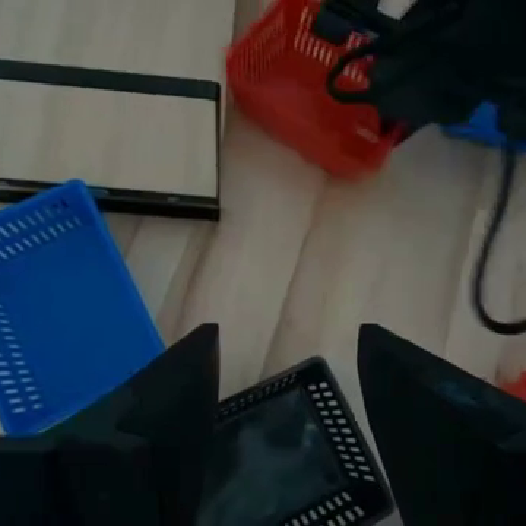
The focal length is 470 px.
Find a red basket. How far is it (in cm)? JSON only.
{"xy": [281, 59], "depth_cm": 42.5}
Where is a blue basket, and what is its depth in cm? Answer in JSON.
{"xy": [60, 329], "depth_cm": 36.2}
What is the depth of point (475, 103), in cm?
27.6
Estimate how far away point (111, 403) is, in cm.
6.7
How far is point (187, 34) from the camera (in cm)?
40.5
